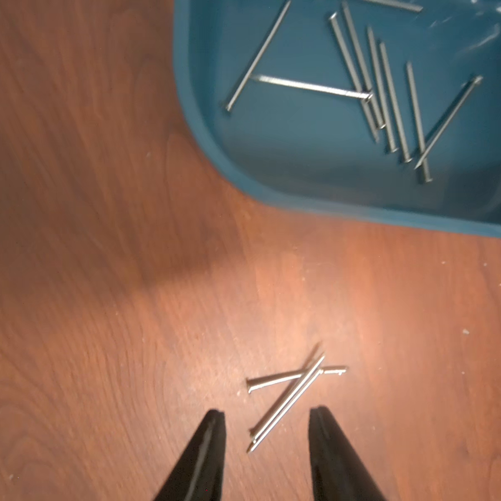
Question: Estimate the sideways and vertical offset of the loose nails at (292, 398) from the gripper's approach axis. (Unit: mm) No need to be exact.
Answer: 15 millimetres right, 94 millimetres down

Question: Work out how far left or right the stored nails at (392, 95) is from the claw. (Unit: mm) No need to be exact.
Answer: 85 millimetres right

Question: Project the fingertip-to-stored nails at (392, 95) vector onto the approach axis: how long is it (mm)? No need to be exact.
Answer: about 159 millimetres

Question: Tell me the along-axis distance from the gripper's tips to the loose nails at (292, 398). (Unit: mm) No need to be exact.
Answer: about 76 millimetres

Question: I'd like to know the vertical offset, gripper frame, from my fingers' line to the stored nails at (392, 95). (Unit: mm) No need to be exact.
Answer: 91 millimetres up

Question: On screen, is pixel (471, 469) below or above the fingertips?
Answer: below

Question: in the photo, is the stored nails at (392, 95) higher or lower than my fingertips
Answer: higher

